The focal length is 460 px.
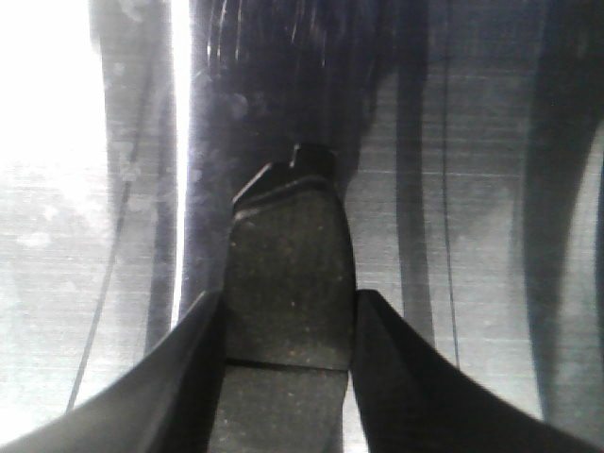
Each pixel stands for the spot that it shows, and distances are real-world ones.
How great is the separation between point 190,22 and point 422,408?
5.27 inches

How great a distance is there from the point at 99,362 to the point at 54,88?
0.092 m

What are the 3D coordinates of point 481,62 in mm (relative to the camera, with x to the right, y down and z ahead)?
(64, -48, 157)

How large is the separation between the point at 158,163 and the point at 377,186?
0.074 m

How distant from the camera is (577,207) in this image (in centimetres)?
16.0

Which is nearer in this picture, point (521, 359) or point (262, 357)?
point (262, 357)

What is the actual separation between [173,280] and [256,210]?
2.42 inches

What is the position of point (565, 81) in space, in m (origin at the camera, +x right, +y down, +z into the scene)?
(0.092, -0.042, 0.158)

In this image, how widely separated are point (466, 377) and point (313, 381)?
5.1cm

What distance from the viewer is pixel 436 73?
0.157 meters

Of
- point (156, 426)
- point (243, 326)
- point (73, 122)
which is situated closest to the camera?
point (156, 426)

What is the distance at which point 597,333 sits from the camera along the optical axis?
161 mm

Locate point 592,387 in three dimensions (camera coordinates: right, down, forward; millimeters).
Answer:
(104, 63, 162)

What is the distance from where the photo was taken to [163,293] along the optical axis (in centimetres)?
15.8

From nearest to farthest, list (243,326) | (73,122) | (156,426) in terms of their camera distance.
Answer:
(156,426), (243,326), (73,122)

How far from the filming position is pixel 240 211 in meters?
0.111

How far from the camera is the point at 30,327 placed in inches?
6.23

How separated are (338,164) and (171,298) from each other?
7.2cm

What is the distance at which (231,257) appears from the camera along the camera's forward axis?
115mm

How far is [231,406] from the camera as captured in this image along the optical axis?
123 mm

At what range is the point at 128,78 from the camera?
0.155m

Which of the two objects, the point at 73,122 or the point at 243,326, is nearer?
the point at 243,326

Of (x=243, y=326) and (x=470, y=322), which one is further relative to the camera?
(x=470, y=322)
